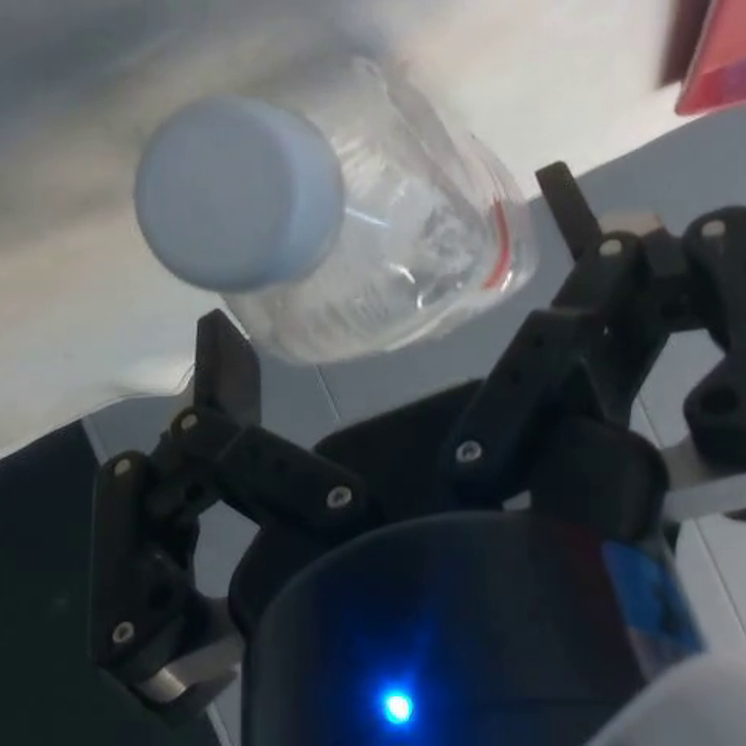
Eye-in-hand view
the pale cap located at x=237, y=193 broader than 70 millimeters no
